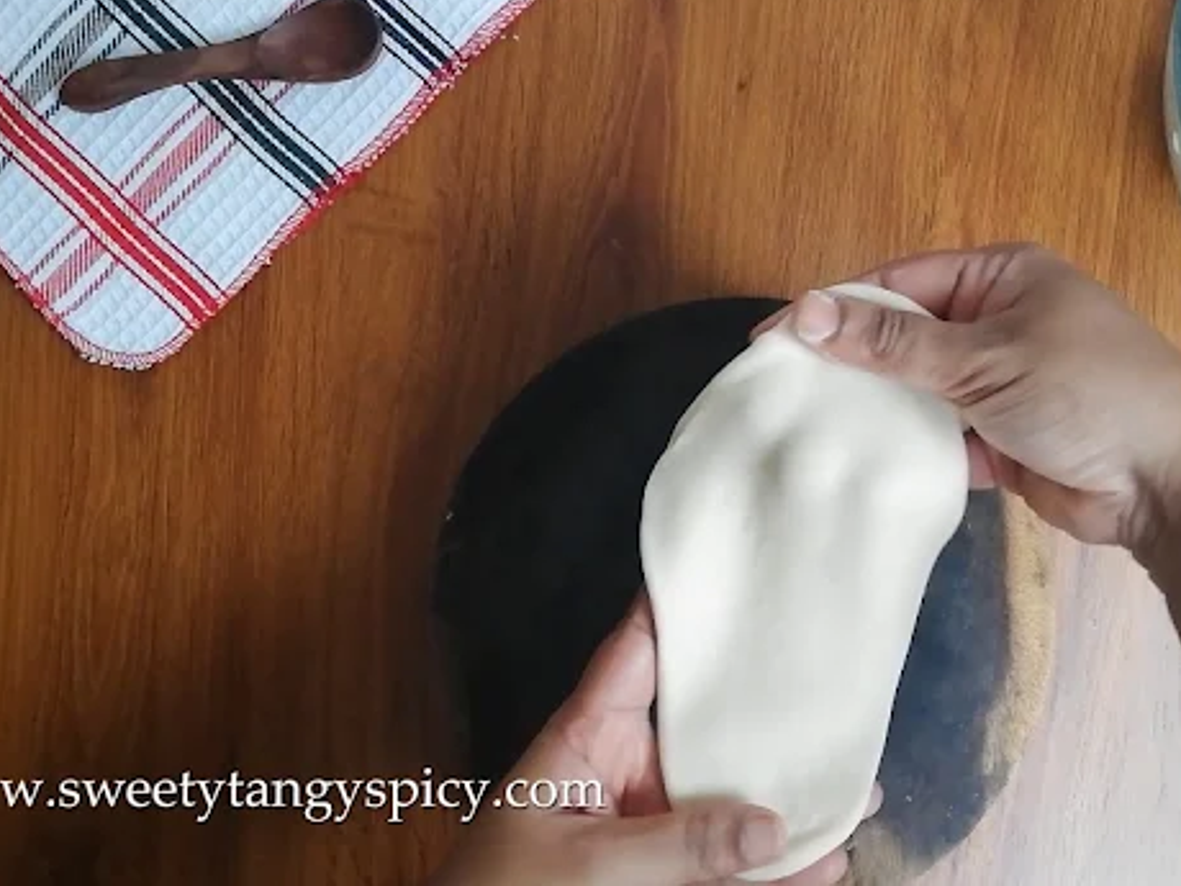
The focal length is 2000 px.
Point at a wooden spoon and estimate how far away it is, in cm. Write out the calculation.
Position in the image: (247, 57)
Opposite edges: (62, 93), (378, 32)
Apparent span = √((378 − 62)² + (93 − 32)²) = 322 px
True span ≈ 11.9 cm
Depth = focal length × true span / apparent span = 2000 × 11.9 / 322 = 73.9 cm
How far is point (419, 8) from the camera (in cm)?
75.7
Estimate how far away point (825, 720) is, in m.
0.691
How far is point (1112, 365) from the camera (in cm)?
65.0
